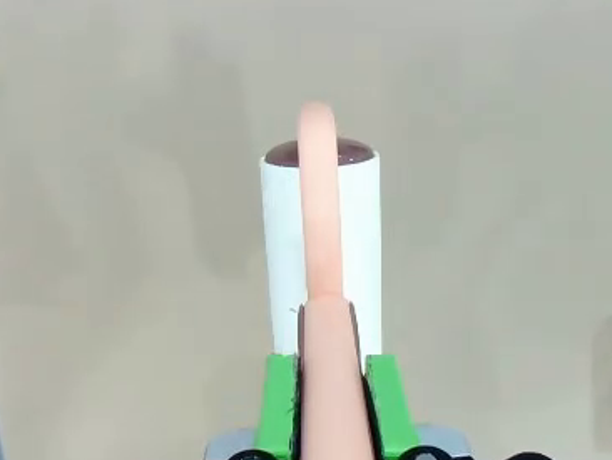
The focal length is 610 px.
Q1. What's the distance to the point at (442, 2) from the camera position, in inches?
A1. 17.4 inches

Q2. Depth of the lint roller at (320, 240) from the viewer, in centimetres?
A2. 17.4 centimetres

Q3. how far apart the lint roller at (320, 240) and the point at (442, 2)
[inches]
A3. 13.3 inches

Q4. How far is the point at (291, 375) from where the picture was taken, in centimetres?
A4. 14.2 centimetres

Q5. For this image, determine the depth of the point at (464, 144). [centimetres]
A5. 44.2 centimetres

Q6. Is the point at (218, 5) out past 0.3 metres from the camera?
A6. yes

